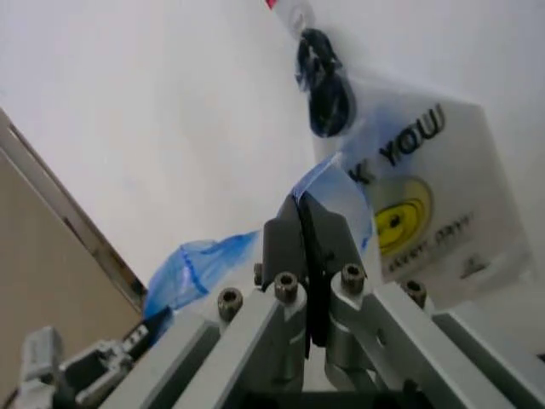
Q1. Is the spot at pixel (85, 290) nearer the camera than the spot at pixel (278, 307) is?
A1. no

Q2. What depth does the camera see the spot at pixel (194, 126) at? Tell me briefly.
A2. 546 millimeters, roughly.

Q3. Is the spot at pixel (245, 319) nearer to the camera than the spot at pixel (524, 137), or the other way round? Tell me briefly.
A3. Looks like the spot at pixel (245, 319).

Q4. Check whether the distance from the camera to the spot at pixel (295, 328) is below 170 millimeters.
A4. yes

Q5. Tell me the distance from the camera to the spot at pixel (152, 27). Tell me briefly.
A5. Approximately 487 millimeters.

